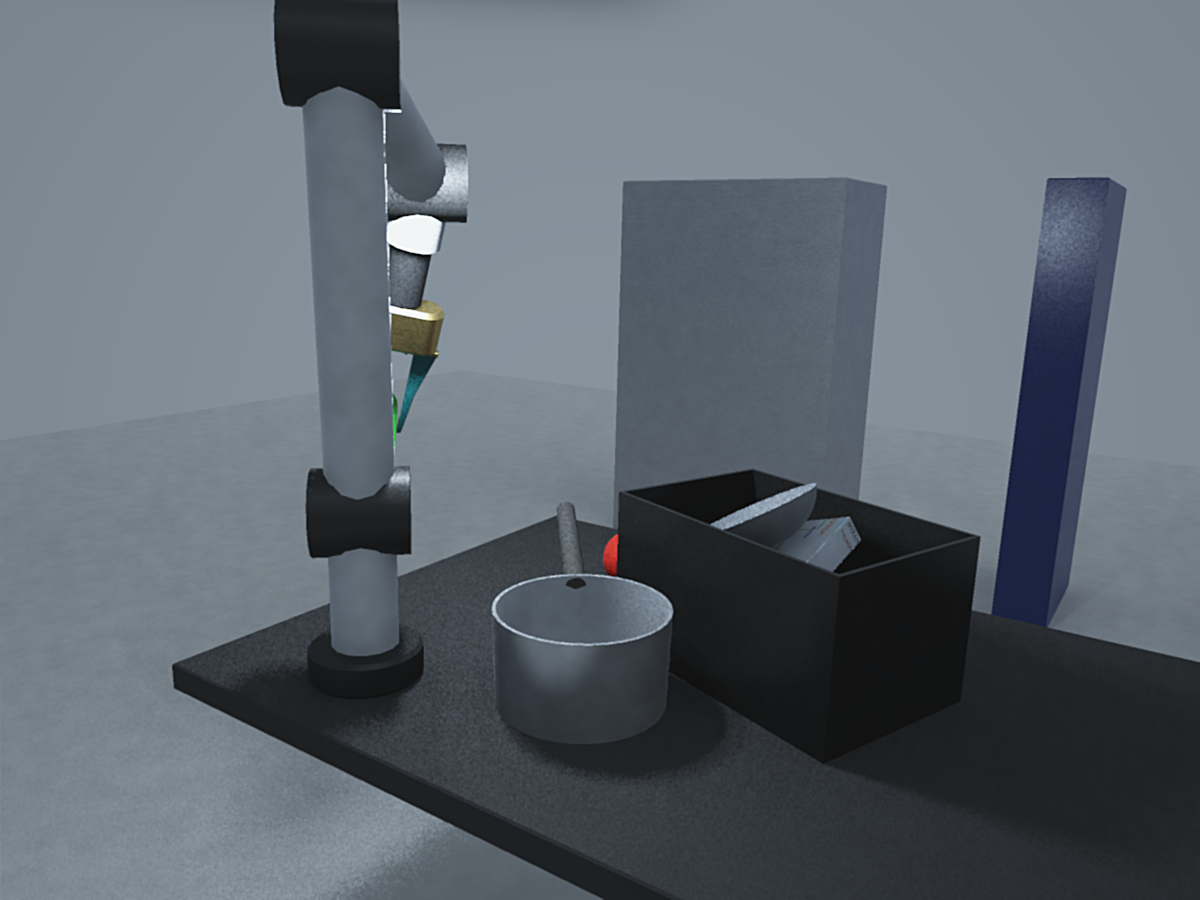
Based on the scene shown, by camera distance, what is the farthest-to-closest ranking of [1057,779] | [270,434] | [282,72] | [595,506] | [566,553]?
[270,434], [595,506], [566,553], [1057,779], [282,72]

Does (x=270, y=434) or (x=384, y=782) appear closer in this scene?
(x=384, y=782)

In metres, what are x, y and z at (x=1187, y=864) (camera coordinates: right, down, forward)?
(0.428, 0.302, 0.671)

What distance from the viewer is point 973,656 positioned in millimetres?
1003

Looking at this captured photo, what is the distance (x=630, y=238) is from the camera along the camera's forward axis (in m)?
3.164

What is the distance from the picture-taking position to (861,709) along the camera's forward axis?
0.806 metres

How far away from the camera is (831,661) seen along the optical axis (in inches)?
30.23

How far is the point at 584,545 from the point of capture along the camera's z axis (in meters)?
1.333

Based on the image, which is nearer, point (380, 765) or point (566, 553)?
point (380, 765)

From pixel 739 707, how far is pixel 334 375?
0.482 m

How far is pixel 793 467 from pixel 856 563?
2021 millimetres

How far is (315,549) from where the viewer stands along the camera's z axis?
85.7 cm

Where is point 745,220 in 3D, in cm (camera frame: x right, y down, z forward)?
(46.1, -72.7, 291.8)

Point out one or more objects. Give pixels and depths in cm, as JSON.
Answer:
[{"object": "bowl", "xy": [773, 520], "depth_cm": 88.2}]

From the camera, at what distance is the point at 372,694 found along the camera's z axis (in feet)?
2.876

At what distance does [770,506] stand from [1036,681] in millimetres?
322

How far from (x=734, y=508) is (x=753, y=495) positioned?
0.030 meters

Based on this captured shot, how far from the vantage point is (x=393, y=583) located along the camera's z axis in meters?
0.898
